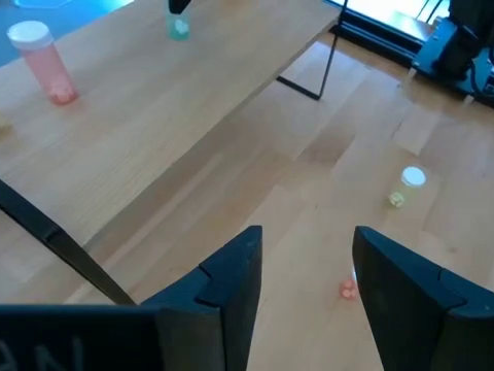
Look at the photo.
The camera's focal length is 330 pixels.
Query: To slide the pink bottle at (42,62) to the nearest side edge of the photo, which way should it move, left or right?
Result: left
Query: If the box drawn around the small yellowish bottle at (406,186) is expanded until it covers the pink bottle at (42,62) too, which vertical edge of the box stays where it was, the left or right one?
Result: right
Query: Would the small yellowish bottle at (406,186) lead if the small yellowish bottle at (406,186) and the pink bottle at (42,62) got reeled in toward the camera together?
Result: no
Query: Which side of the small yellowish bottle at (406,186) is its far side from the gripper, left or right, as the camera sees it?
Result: right
